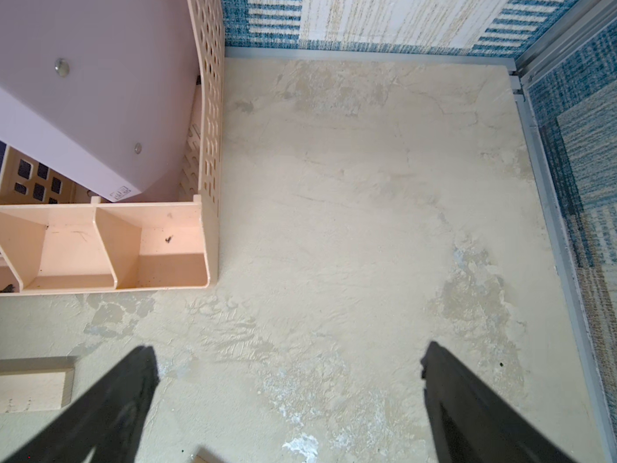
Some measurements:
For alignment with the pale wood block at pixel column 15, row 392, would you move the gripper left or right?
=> In this image, the pale wood block at pixel column 15, row 392 sits on the gripper's left.
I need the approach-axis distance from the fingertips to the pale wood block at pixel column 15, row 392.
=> The pale wood block at pixel column 15, row 392 lies ahead of the gripper tips, along the gripper axis, by 0.103 meters.
